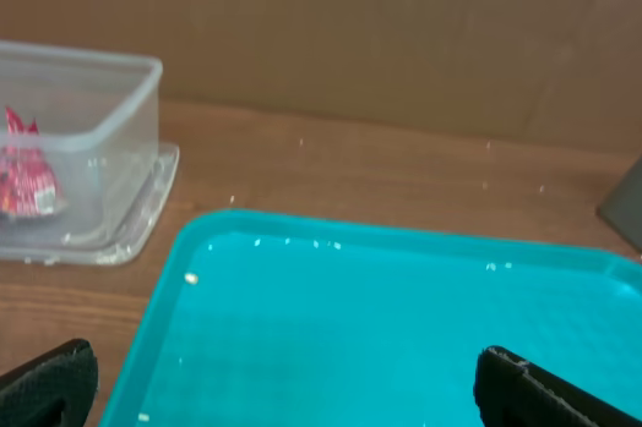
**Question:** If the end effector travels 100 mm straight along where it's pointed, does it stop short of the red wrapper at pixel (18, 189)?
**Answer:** yep

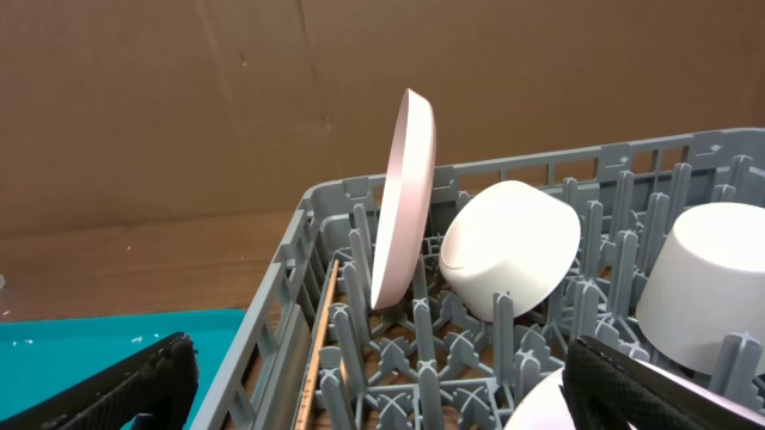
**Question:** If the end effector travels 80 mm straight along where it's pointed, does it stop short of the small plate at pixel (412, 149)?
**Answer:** yep

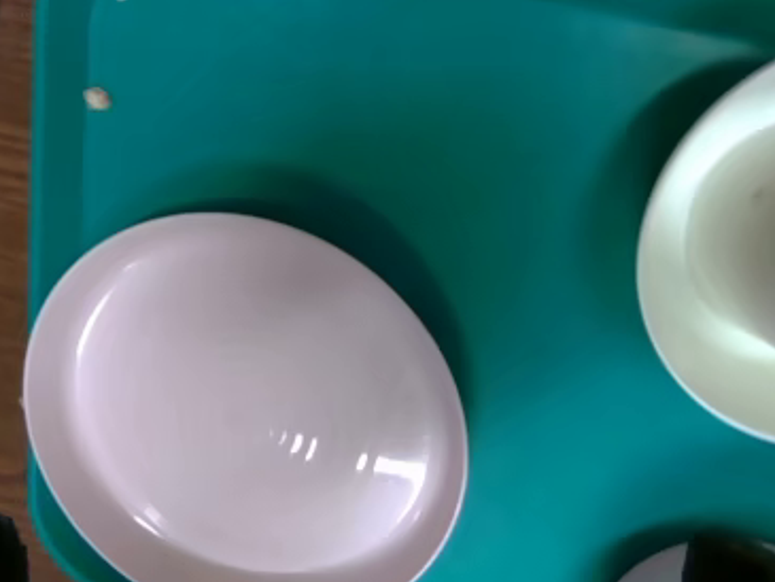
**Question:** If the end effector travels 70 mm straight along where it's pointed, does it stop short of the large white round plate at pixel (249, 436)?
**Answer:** yep

